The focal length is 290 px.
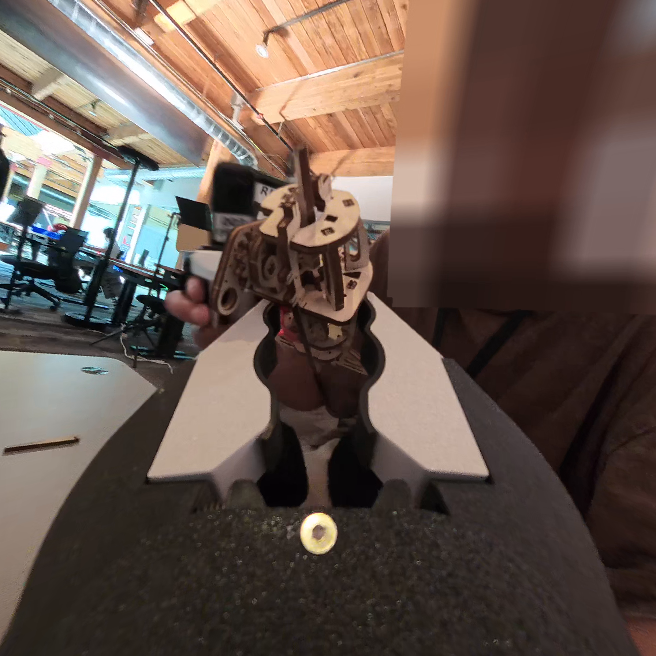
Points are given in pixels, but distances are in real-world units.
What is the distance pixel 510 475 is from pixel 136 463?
8.0cm

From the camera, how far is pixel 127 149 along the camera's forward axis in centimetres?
307.5

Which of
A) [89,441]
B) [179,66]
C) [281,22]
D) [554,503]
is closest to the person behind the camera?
[554,503]

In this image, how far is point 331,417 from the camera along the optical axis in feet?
1.720

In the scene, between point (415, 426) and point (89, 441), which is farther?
point (89, 441)

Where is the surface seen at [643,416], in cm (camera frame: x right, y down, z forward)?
(27.5, 7.7, 26.2)

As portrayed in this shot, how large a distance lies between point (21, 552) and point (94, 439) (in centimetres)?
13.9

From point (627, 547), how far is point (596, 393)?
0.129 m

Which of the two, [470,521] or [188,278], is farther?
[188,278]

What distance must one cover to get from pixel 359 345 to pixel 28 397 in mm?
382

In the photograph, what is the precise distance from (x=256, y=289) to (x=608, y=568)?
355 millimetres

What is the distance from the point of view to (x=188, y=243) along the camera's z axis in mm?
2401

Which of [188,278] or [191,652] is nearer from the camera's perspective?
[191,652]

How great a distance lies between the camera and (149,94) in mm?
3439

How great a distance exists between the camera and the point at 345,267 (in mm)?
119

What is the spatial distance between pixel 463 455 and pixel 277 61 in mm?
4431

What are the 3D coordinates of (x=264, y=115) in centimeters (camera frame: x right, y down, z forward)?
(-79.5, -265.3, 367.0)

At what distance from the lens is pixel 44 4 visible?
2.616m

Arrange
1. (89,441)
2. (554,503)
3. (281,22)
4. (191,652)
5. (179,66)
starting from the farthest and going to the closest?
(179,66)
(281,22)
(89,441)
(554,503)
(191,652)

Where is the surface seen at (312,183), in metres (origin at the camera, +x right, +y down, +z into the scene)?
(-0.005, -0.049, 0.099)

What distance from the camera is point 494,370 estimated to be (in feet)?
1.184

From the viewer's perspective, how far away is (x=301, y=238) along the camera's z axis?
3.79 inches

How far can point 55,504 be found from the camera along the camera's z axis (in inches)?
8.30
